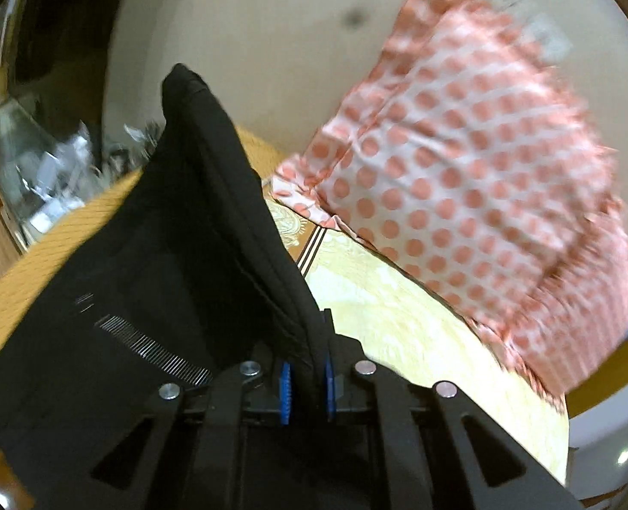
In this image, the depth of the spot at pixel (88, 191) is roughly 43.3 cm.
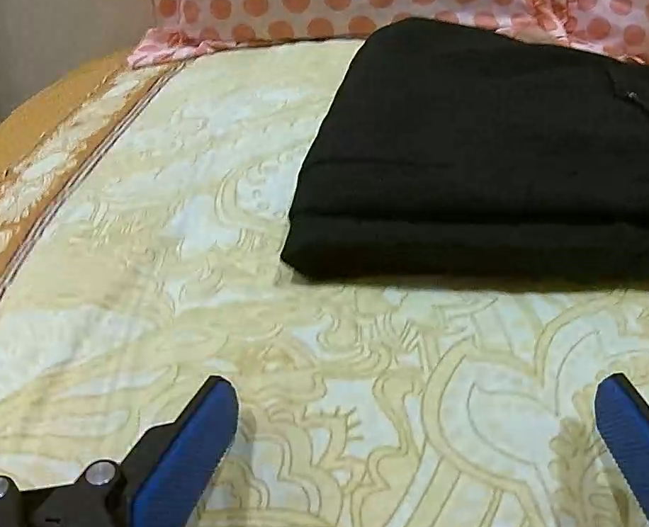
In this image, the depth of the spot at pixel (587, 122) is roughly 19.1 cm.
